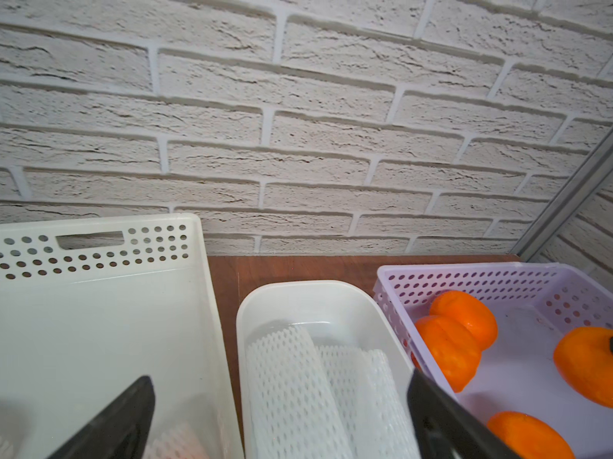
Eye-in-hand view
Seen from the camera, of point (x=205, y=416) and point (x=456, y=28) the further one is point (x=456, y=28).
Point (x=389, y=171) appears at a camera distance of 0.420 m.
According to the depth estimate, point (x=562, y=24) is 0.353 m from the camera.
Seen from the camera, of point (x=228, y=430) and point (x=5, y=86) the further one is point (x=5, y=86).
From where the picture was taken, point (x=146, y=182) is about 0.341 m away.
